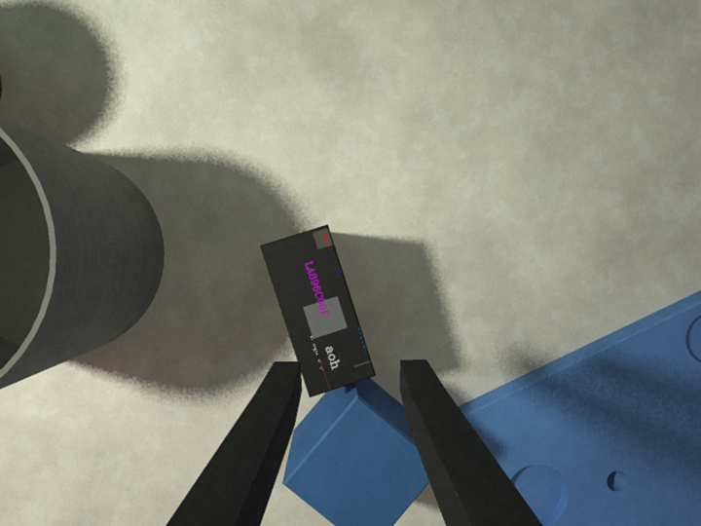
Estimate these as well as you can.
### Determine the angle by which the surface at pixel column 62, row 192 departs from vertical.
roughly 1 deg

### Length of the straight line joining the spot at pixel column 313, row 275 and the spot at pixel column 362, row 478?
roughly 4 inches

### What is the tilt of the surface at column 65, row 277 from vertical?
roughly 1 deg

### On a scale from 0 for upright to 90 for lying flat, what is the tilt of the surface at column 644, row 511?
roughly 90 deg

